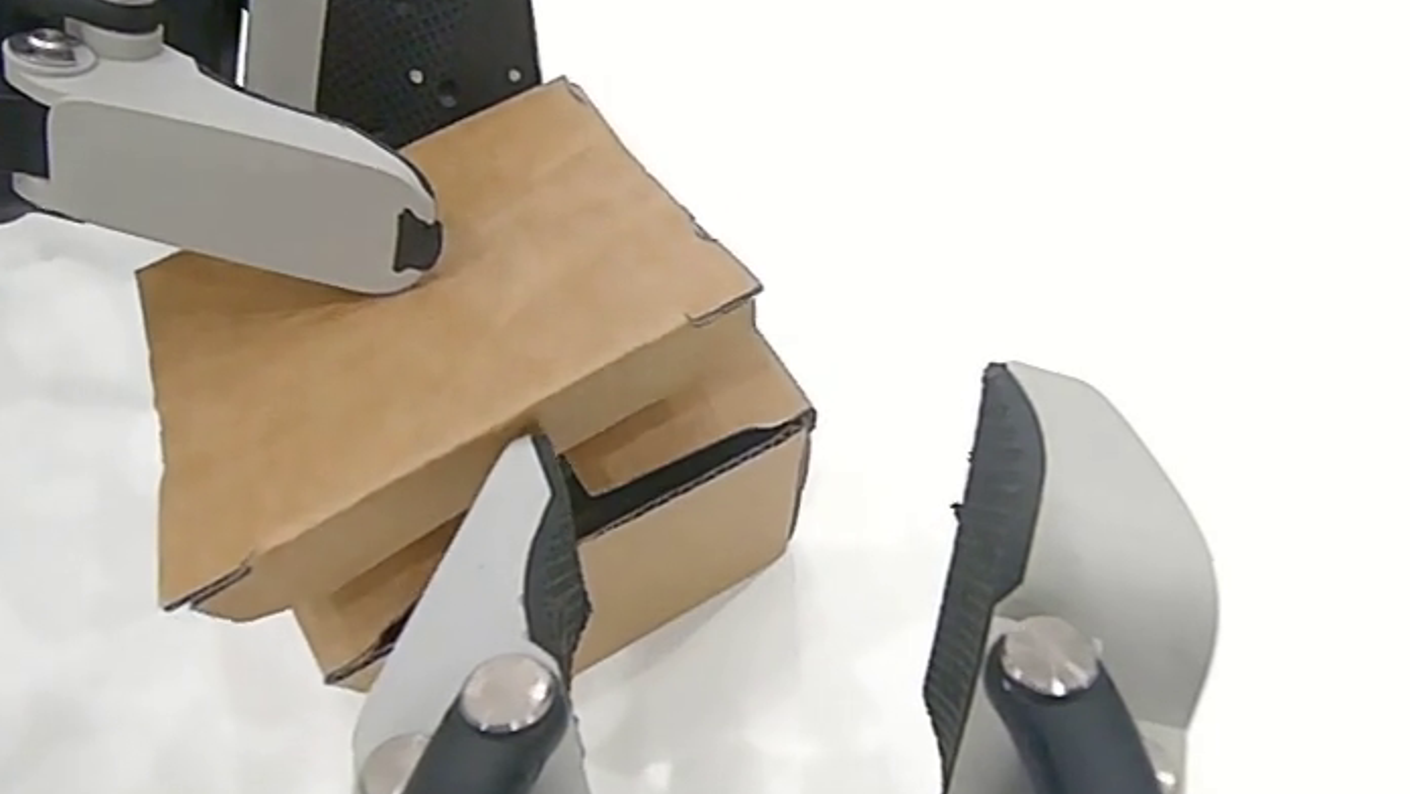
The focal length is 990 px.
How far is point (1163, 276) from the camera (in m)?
0.26
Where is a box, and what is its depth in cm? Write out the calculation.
Location: (331, 432)
Endpoints: (164, 467), (692, 219)
Apparent size = sqrt((692 - 164)^2 + (467 - 219)^2) = 583 px
True size: about 8.4 cm
Distance from the camera = focal length * true size / apparent size = 990 * 8.4 / 583 = 14.3 cm
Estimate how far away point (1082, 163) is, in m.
0.27
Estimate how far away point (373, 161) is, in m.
0.14
